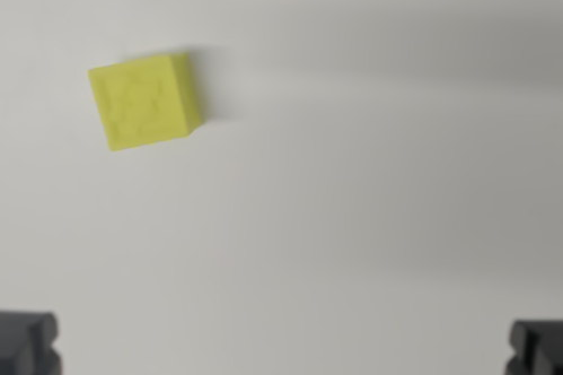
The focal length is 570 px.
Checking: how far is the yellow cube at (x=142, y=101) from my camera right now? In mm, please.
373
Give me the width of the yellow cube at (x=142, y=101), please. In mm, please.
73
